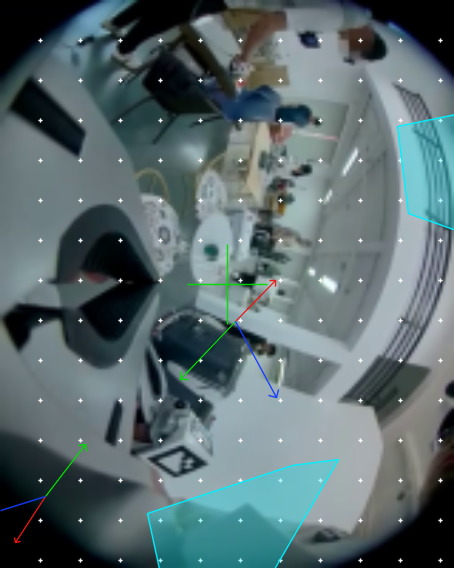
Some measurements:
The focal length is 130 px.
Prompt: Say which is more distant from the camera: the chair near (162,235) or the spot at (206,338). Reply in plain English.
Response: Looks like the spot at (206,338).

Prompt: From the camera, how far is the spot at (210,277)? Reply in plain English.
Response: The depth is 0.95 meters.

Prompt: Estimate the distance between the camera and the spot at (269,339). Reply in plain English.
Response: Its depth is about 1.70 meters.

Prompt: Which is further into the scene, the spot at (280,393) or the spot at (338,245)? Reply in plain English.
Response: The spot at (338,245), by depth.

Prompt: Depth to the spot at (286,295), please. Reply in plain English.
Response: 5.13 meters or so.

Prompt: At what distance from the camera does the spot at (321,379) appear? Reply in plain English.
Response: Roughly 1.61 meters.

